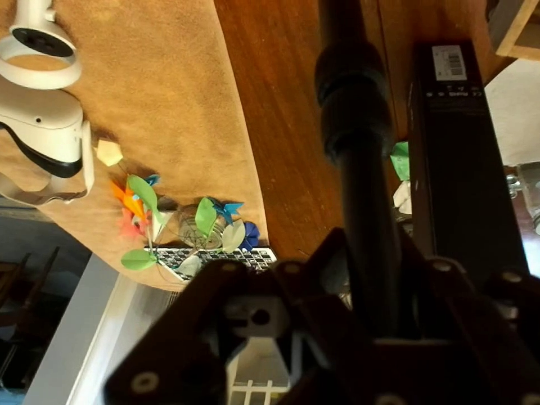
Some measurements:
Give me the range from the camera to the spot at column 536, row 384. In centimetres, please. Digits only.
=> 7.1
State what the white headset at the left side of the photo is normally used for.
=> Viewing virtual reality.
How far away from the viewer does the spot at column 228, row 28 sit? In centimetres, please. Digits only.
=> 49.5
I need to know: is the tan covering at pixel column 159, row 72 over 30 centimetres from the camera? True or false?
=> True
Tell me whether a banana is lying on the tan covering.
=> No, there is no banana on the tan covering.
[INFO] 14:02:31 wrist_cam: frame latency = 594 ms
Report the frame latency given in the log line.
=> The frame latency is 594 ms.
If I'm looking through this camera, how far away is the spot at column 162, row 363? In centimetres, please. Digits only.
=> 8.7
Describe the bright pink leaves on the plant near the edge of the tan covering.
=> The leaves near the edge of the tan covering are green, not bright pink.
